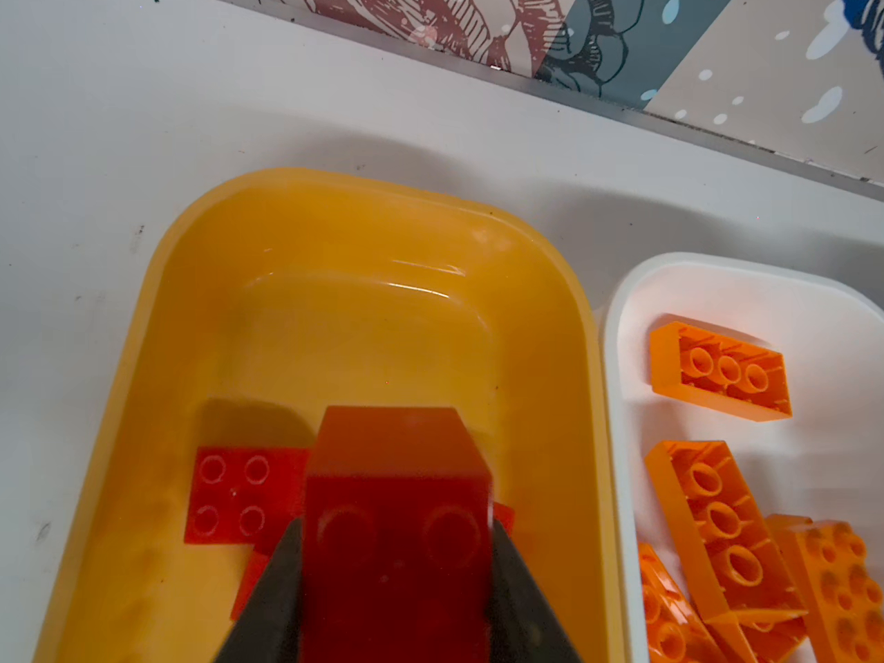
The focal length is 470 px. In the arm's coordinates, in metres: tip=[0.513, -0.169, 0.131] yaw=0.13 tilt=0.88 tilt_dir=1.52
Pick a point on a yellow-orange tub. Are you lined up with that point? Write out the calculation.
Yellow-orange tub: at (378, 198)
Spot straight below the gripper: (388, 541)
Gap right in the image ~ 0.008 m (as if seen from straight overhead; perspective puts the point's pixel left of the landing spot)
Gap up in the image ~ 0.107 m
Image right, in the arm's axes = (cos(yaw), sin(yaw)) = (cos(0.13), sin(0.13)) = (0.992, 0.130)
Image up, in the arm's axes = (-sin(yaw), cos(yaw)) = (-0.130, 0.992)
Move = gap right * image right + gap up * image up = 0.008 * (0.992, 0.130) + 0.107 * (-0.130, 0.992) = (-0.006, 0.107) m
Target = tip + move = (0.513, -0.169) + (-0.006, 0.107) = (0.507, -0.062) m
Length of the move = sqrt((-0.006)**2 + 0.107**2) = 0.107 m
Lined up (within 0.02 m)? 0.107 >= 0.02, so no
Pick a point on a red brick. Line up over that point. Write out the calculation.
Red brick: at (395, 449)
Spot straight below the gripper: (388, 541)
Gap right in the image ~ -0.002 m
Gap up in the image ~ 0.015 m
Image right, in the arm's axes = (cos(yaw), sin(yaw)) = (cos(0.13), sin(0.13)) = (0.992, 0.130)
Image up, in the arm's axes = (-sin(yaw), cos(yaw)) = (-0.130, 0.992)
Move = gap right * image right + gap up * image up = -0.002 * (0.992, 0.130) + 0.015 * (-0.130, 0.992) = (-0.004, 0.015) m
Target = tip + move = (0.513, -0.169) + (-0.004, 0.015) = (0.509, -0.154) m
Length of the move = sqrt((-0.004)**2 + 0.015**2) = 0.016 m
Lined up already (within 0.02 m)? 0.016 < 0.02, so yes
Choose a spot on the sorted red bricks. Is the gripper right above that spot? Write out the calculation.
Sorted red bricks: at (234, 505)
Spot straight below the gripper: (388, 541)
Gap right in the image ~ -0.037 m
Gap up in the image ~ 0.003 m
Image right, in the arm's axes = (cos(yaw), sin(yaw)) = (cos(0.13), sin(0.13)) = (0.992, 0.130)
Image up, in the arm's axes = (-sin(yaw), cos(yaw)) = (-0.130, 0.992)
Move = gap right * image right + gap up * image up = -0.037 * (0.992, 0.130) + 0.003 * (-0.130, 0.992) = (-0.037, -0.002) m
Target = tip + move = (0.513, -0.169) + (-0.037, -0.002) = (0.476, -0.171) m
Length of the move = sqrt((-0.037)**2 + (-0.002)**2) = 0.037 m
Lined up (within 0.02 m)? 0.037 >= 0.02, so no
